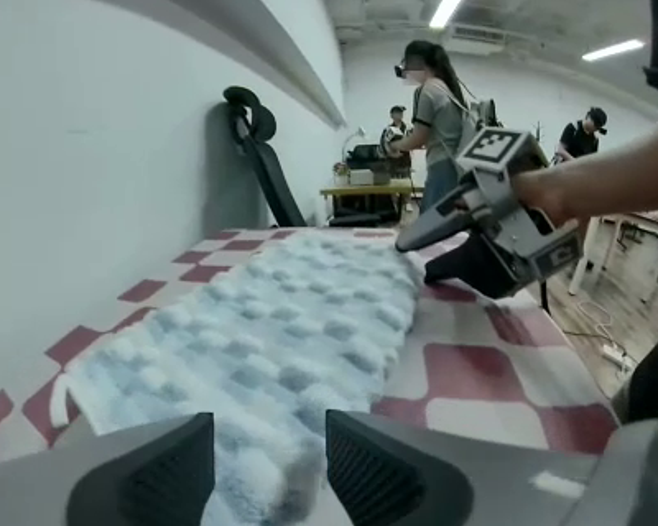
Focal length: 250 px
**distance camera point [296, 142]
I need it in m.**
Approx. 1.588 metres

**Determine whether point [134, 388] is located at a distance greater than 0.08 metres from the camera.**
Yes

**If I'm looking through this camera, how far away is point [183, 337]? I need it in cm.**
Approx. 16.6 centimetres

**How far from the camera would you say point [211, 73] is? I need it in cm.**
Approx. 62.5 centimetres

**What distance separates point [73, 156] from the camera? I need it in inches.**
Approx. 10.0 inches

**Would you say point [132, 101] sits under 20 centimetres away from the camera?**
No

